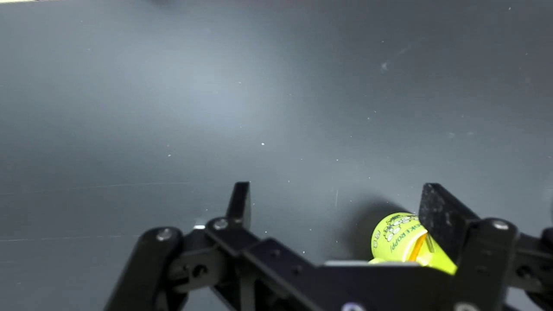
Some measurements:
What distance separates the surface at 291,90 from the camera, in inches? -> About 16.3 inches
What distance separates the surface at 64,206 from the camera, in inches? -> About 15.6 inches
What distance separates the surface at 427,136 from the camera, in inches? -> About 16.7 inches
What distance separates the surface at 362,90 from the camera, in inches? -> About 16.5 inches
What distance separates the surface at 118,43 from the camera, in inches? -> About 16.0 inches
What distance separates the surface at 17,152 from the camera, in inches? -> About 15.6 inches
